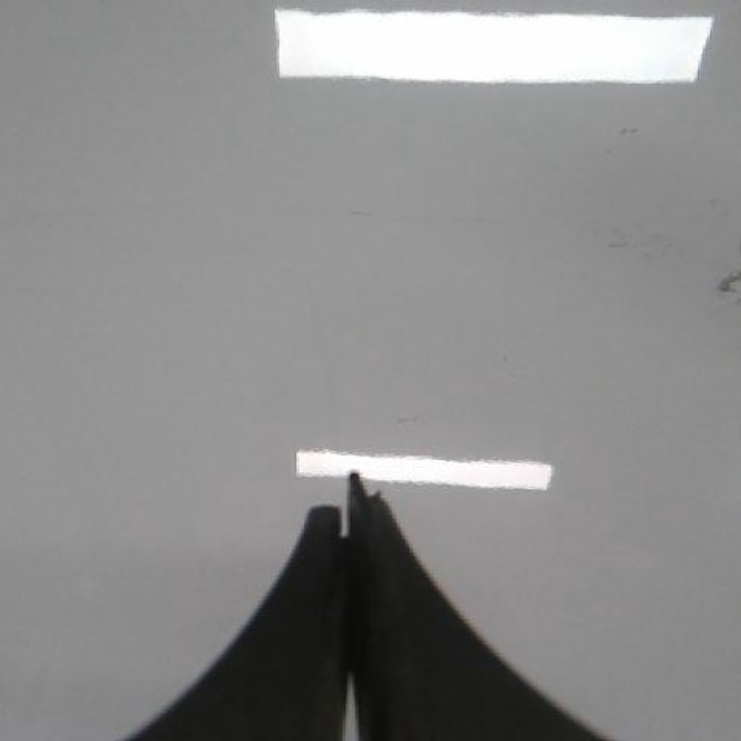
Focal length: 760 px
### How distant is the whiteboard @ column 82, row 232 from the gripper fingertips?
0.292 meters

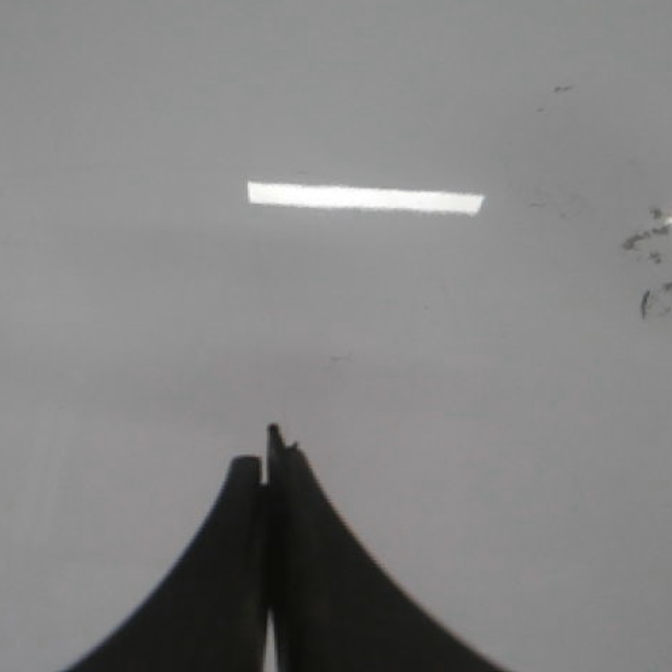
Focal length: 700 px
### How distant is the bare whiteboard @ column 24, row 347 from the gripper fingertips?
0.302 meters

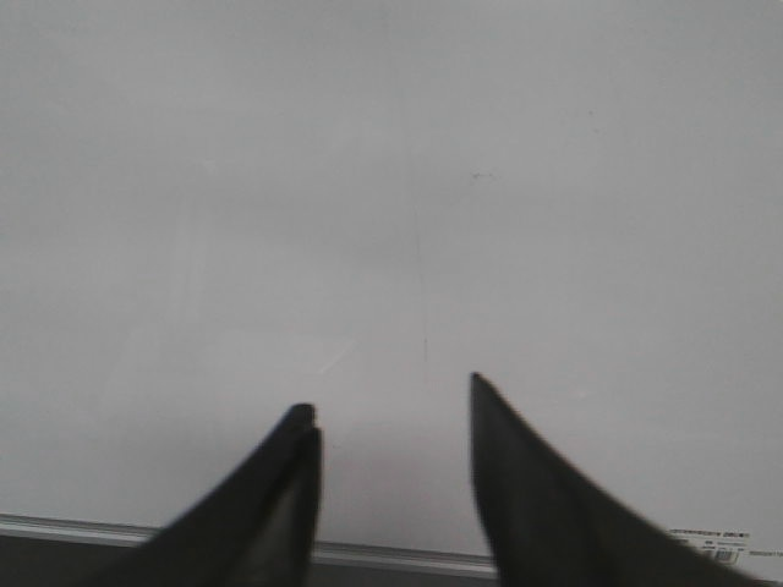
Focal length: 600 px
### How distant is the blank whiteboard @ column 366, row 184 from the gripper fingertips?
0.185 meters

